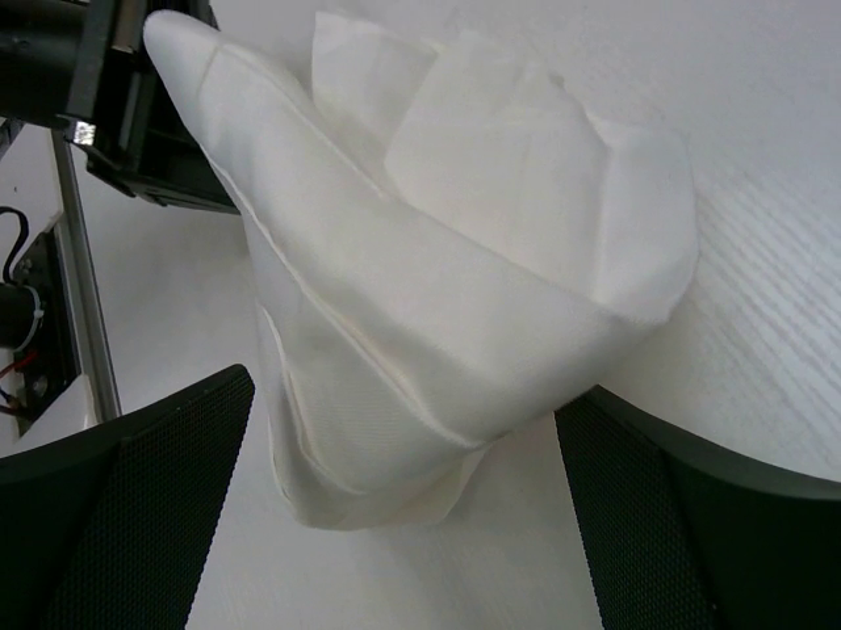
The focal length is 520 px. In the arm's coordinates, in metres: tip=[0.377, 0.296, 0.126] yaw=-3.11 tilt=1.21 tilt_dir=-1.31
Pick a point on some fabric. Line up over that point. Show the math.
Fabric: at (506, 274)
Where the gripper would land: (399, 380)
Error right in the image ≈ 0.041 m
Error up in the image ≈ 0.019 m
Image right, in the arm's axes = (cos(yaw), sin(yaw)) = (cos(-3.11), sin(-3.11)) = (-1.000, -0.032)
Image up, in the arm's axes = (-sin(yaw), cos(yaw)) = (0.032, -1.000)
Move = error right * image right + error up * image up = 0.041 * (-1.000, -0.032) + 0.019 * (0.032, -1.000) = (-0.040, -0.020) m
New position = tip + move = (0.377, 0.296) + (-0.040, -0.020) = (0.337, 0.276) m
Length of the move = sqrt((-0.040)^2 + (-0.020)^2) = 0.045 m
Lined up already (within 0.02 m)? 0.045 >= 0.02, so no
